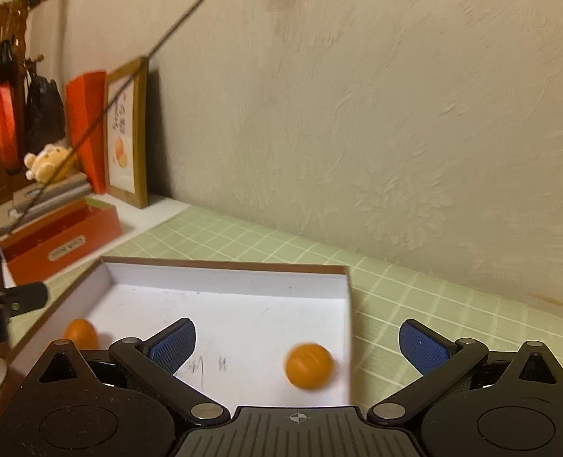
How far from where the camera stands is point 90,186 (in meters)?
0.798

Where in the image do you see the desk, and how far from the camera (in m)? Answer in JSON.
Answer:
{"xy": [444, 305], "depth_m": 0.312}

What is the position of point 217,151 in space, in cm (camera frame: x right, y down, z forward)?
(-11.9, -14.3, 56.1)

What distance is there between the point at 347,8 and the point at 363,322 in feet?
1.236

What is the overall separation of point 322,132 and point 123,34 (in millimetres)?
661

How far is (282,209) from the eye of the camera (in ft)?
1.682

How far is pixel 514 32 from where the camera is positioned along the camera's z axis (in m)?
0.209

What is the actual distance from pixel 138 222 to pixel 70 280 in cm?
20.7

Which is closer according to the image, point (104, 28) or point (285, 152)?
point (285, 152)

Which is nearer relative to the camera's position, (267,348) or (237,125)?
(267,348)

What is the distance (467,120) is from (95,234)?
59.0 cm

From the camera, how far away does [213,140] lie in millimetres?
556

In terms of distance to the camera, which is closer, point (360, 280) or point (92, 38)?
point (360, 280)

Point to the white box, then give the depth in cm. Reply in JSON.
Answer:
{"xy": [224, 270], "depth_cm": 34.8}

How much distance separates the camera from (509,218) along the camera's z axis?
11.48 inches

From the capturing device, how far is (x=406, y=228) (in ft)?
1.268

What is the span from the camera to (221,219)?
21.29 inches

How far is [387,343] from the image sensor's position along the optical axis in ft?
0.905

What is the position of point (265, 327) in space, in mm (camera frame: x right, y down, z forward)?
(-16, 101, 306)
